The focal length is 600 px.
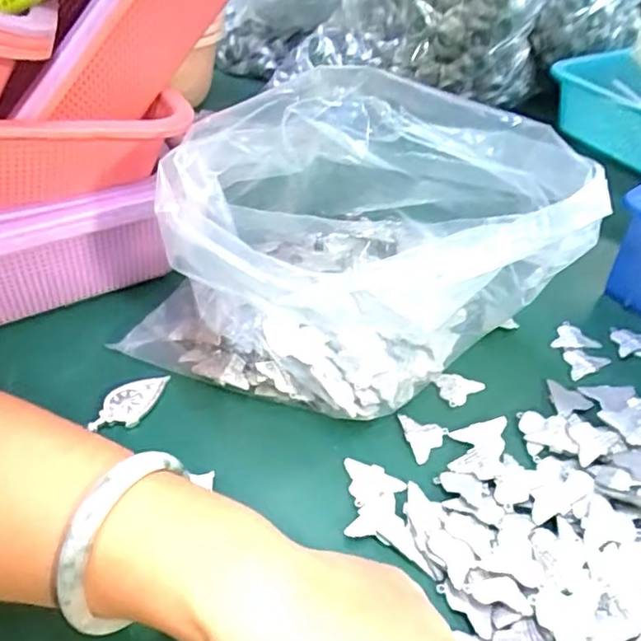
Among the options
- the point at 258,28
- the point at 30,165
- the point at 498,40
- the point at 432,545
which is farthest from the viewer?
the point at 258,28

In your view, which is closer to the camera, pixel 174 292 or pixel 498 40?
pixel 174 292

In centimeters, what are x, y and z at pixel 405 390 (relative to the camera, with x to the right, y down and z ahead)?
(5.4, 4.4, 38.5)

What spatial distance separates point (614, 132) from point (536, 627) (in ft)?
1.918

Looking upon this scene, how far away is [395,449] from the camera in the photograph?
35.7 centimetres

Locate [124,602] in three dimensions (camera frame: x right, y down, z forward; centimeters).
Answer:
(-6.8, 9.8, 21.0)

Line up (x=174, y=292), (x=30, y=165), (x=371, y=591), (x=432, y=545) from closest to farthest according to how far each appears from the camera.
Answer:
(x=371, y=591)
(x=432, y=545)
(x=30, y=165)
(x=174, y=292)

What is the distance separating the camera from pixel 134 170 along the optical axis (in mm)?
395

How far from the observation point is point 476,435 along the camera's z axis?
364 millimetres

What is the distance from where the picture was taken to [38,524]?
0.221 metres

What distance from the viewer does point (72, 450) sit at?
0.232 metres

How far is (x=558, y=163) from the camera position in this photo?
12.78 inches

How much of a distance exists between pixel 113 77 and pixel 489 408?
316mm

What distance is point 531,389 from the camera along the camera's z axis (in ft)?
1.305

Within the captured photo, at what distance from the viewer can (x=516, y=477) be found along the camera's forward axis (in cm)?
33.8

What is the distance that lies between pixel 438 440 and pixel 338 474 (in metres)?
0.067

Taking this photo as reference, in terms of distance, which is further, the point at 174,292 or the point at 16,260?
the point at 174,292

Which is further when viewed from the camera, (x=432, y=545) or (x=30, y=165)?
(x=30, y=165)

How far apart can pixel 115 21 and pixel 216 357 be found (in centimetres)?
20.8

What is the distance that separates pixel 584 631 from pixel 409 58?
0.577 meters

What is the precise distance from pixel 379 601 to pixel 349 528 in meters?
0.091

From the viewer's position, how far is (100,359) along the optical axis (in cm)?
39.6

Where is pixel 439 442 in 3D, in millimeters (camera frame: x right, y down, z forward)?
(72, 74, 364)
